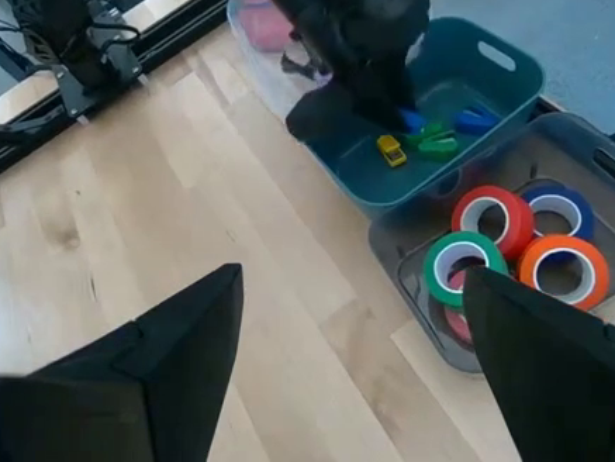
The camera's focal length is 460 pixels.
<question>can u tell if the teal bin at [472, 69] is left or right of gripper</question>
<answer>For the teal bin at [472, 69], it's right.</answer>
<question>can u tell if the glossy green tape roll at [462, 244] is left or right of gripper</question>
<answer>For the glossy green tape roll at [462, 244], it's right.</answer>
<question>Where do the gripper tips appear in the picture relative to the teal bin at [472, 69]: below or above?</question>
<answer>The gripper tips appear below the teal bin at [472, 69] in the picture.</answer>
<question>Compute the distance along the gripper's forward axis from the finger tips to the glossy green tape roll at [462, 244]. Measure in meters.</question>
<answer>Roughly 0.233 m.</answer>
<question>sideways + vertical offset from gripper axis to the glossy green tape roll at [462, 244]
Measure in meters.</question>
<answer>Aligning the claw with the glossy green tape roll at [462, 244] in the gripper frame takes 0.105 m right and 0.100 m down.</answer>
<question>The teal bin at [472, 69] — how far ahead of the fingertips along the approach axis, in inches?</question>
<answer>I'd say 15.8 in.</answer>
